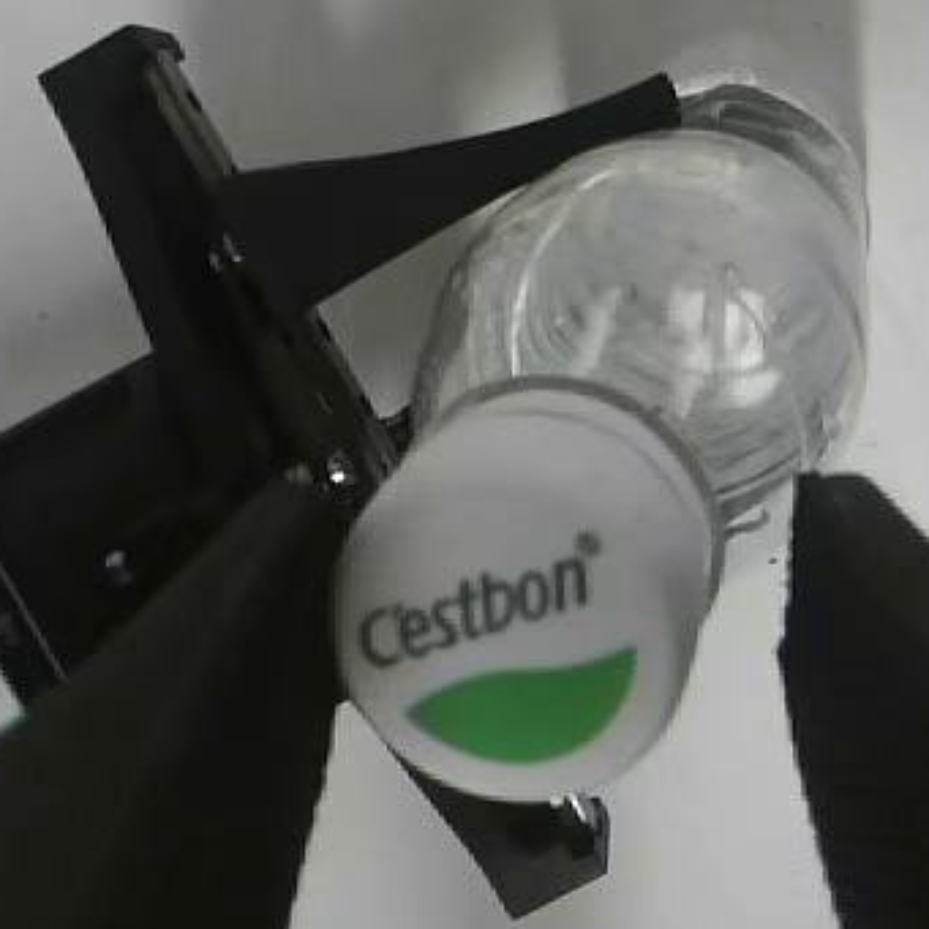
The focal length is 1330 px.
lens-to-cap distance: 11.7 centimetres.
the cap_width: 3.2 centimetres.
